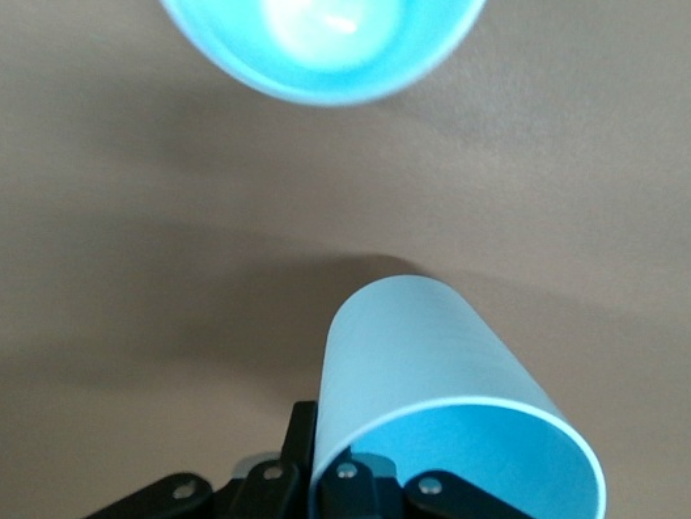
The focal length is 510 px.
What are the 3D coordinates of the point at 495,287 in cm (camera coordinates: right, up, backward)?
(6.4, -1.2, -21.5)

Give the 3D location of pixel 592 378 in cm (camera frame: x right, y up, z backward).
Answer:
(11.2, -5.4, -22.7)

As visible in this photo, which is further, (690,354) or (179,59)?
(690,354)

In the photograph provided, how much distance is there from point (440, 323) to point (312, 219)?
75mm

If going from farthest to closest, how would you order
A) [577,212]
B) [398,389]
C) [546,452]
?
[577,212], [546,452], [398,389]

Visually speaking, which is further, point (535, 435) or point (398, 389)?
point (535, 435)

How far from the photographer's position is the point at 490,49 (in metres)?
0.188

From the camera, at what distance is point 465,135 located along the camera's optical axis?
0.197 meters

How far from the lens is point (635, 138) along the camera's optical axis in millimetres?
197

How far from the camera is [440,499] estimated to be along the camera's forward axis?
0.345 feet

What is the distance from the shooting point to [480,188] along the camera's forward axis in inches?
7.98

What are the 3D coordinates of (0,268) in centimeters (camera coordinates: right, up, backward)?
(-14.4, -0.3, -21.3)

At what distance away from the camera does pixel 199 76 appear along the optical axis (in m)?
0.191

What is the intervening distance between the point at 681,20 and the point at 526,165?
7.7cm

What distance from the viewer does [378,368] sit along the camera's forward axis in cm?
13.6

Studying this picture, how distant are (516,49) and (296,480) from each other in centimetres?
16.6

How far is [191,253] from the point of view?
8.31 inches

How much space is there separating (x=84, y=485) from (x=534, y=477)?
0.674 feet

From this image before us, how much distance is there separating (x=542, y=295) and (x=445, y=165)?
0.232ft

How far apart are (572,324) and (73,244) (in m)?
0.214

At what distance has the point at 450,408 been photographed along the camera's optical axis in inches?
7.74

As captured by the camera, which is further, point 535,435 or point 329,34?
point 329,34

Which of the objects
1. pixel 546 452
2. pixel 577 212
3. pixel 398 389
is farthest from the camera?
pixel 577 212
